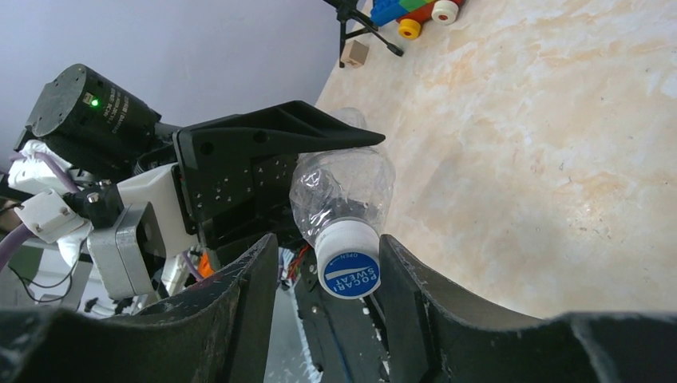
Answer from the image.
> From the tips of the fingers, how far is it to the bottle located at (344, 179)?
0.050 m
> Sideways distance, fingertips to the label located at (351, 270)?
0.010 m right
